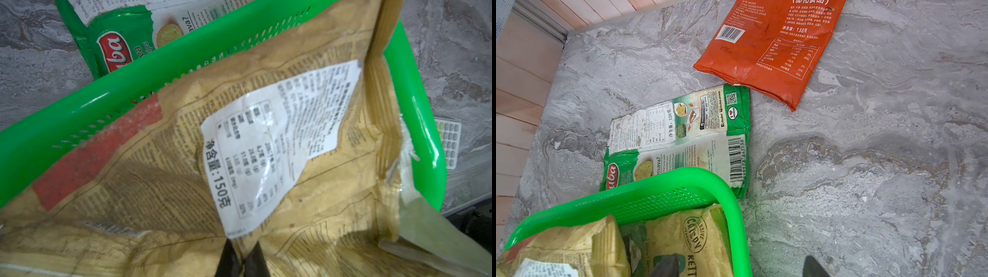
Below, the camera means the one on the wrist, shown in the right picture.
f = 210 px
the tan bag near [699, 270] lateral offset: Left 2.0 in
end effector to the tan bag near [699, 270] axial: 4.1 in
